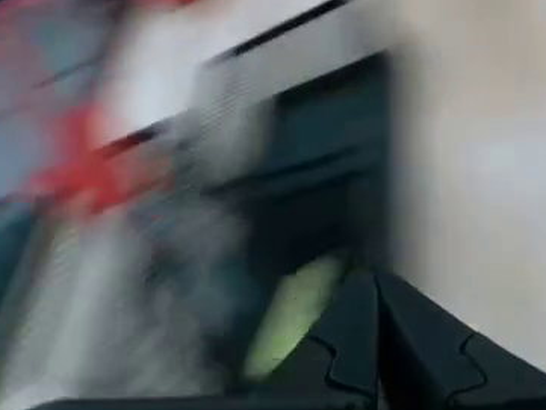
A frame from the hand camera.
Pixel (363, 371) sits 6.3 centimetres from the camera.
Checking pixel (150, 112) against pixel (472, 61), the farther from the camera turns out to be pixel (150, 112).
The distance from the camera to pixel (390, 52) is 28.7 centimetres.
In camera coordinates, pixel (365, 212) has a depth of 24.0 centimetres.
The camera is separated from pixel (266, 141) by 31.8 centimetres.
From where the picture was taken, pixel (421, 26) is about 28.2 centimetres away.
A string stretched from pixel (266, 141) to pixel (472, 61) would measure 13.4 centimetres.
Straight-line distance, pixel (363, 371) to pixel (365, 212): 18.1 centimetres.
